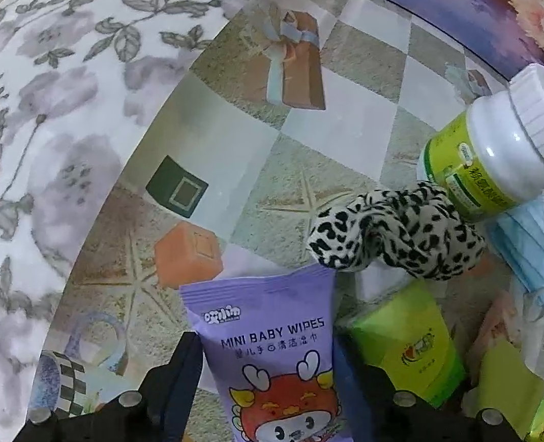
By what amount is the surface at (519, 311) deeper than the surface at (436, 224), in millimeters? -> Around 56 mm, I think.
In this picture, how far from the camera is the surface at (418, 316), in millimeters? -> I'd estimate 129 mm.
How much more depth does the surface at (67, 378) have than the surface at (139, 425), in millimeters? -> The gap is 39 mm.
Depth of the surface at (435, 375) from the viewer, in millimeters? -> Close to 122 mm.
